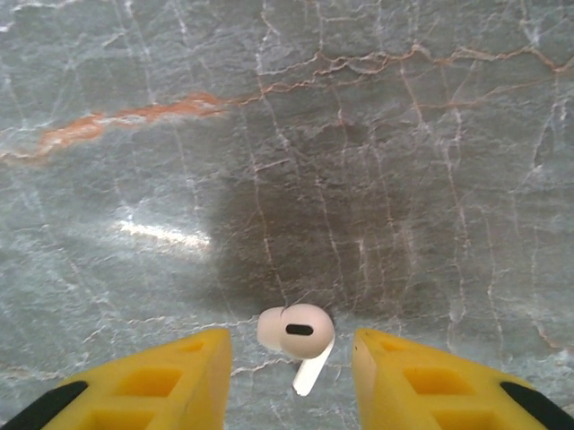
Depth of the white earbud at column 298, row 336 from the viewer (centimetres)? 9.5 centimetres.
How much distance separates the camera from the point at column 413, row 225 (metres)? 0.095 metres.
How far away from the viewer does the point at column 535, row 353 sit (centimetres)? 10.4 centimetres.
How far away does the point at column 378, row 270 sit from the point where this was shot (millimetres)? 100 millimetres.
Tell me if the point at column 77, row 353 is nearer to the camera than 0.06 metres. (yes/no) No.
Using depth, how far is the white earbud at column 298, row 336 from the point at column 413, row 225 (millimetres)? 43 millimetres.
